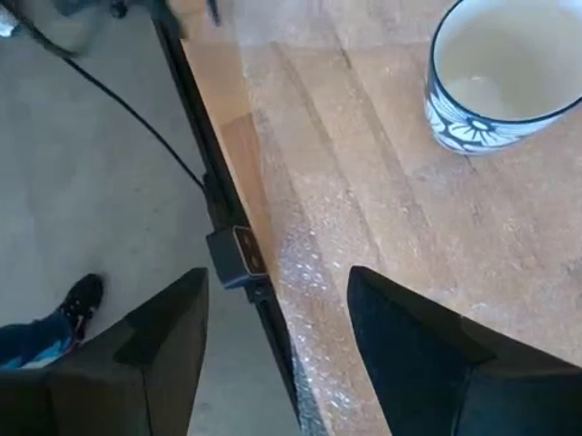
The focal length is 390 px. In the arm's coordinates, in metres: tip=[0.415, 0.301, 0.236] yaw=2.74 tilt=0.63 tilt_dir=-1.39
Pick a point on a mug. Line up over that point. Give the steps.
Mug: pixel (526, 53)
Going straight down, the gripper lands at: (363, 282)
Offset right in the image ≈ 0.107 m
Offset up in the image ≈ 0.137 m
Image right, in the arm's axes = (cos(yaw), sin(yaw)) = (cos(2.74), sin(2.74)) = (-0.920, 0.391)
Image up, in the arm's axes = (-sin(yaw), cos(yaw)) = (-0.391, -0.920)
Move = offset right × image right + offset up × image up = 0.107 × (-0.920, 0.391) + 0.137 × (-0.391, -0.920) = (-0.152, -0.084) m
New position = tip + move = (0.415, 0.301) + (-0.152, -0.084) = (0.263, 0.217) m
Length of the move = √((-0.152)² + (-0.084)²) = 0.174 m
Lined up before moving (within 0.02 m)? 0.174 ≥ 0.02, so no
